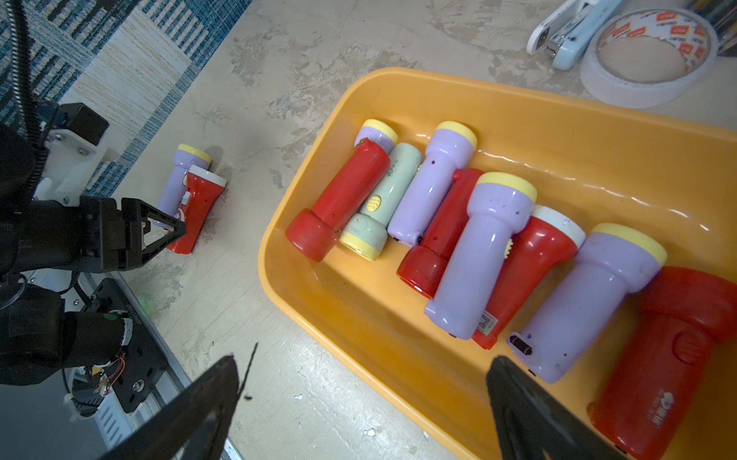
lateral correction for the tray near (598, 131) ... right
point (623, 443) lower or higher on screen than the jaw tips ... lower
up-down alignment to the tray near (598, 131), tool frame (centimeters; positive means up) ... 6
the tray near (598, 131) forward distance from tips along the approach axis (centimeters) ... 15
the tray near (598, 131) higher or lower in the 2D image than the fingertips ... higher
